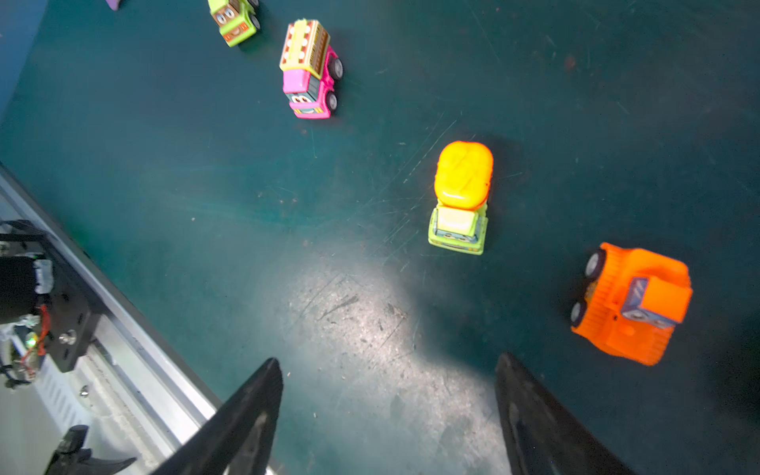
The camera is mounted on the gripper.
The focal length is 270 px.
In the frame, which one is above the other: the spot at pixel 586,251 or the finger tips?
the spot at pixel 586,251
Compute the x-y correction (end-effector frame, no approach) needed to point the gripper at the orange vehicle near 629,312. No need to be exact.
right: 98 mm / up: 9 mm
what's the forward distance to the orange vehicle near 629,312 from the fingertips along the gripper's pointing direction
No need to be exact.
about 15 mm
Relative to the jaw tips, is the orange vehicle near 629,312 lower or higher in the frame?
higher
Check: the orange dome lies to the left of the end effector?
no
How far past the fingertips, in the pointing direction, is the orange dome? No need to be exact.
about 60 mm
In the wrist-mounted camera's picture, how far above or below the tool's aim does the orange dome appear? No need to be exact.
up: 53 mm
